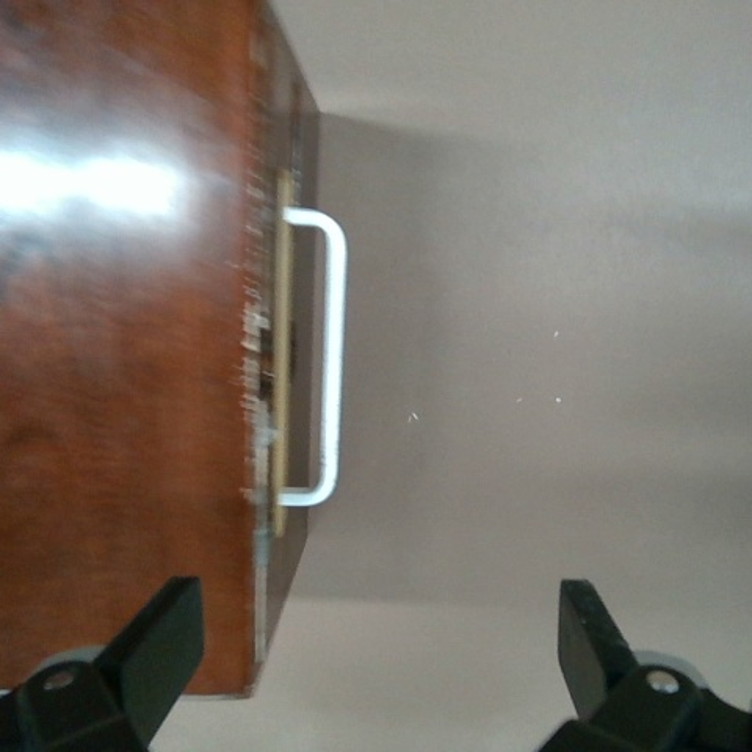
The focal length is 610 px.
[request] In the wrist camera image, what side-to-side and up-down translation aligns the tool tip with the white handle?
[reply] 2.0 inches left; 5.3 inches up
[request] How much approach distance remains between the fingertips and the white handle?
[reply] roughly 6.9 inches
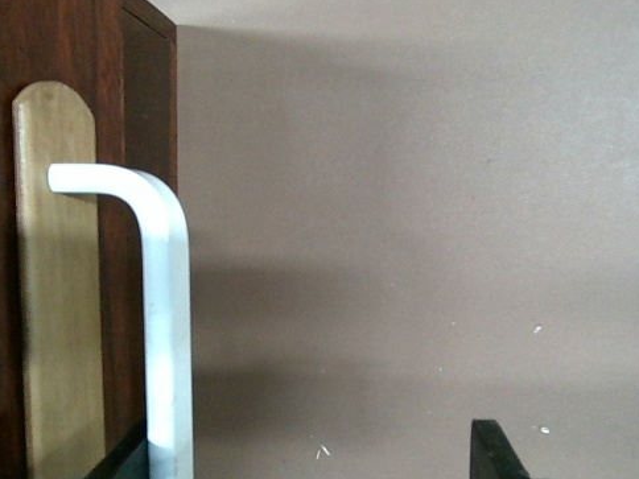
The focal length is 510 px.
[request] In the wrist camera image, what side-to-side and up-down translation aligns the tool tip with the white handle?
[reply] 1.4 inches left; 3.0 inches up
